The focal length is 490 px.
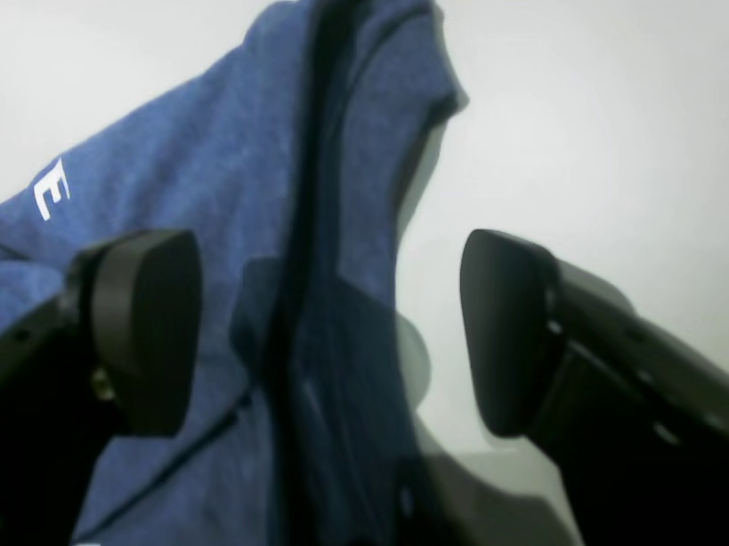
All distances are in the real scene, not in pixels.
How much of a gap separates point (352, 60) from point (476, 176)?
0.119 feet

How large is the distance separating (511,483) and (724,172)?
0.228 feet

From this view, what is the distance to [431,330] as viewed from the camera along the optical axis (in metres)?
0.106

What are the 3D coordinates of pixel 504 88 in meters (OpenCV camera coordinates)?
(0.030, -0.039, 0.106)

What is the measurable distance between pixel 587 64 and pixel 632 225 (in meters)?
0.032

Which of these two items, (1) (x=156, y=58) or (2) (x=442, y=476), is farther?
(1) (x=156, y=58)

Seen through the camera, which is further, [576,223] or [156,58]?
[156,58]

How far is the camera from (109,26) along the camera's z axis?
0.191 m

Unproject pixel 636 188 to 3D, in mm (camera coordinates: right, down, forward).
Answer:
(51, -16, 92)

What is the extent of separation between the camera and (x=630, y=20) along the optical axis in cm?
9.2

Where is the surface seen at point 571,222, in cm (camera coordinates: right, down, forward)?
(4.2, -1.0, 9.9)

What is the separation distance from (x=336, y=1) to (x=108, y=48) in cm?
13.4

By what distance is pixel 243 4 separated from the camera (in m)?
0.150

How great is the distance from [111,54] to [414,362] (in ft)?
0.573

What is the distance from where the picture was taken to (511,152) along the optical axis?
10.6 cm

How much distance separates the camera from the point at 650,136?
3.58 inches

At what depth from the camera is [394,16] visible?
0.334 feet

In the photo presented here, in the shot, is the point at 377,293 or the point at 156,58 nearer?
the point at 377,293

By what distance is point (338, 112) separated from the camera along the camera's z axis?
0.106 metres

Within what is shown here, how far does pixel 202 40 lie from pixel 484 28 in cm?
9.8

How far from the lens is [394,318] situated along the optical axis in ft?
0.348
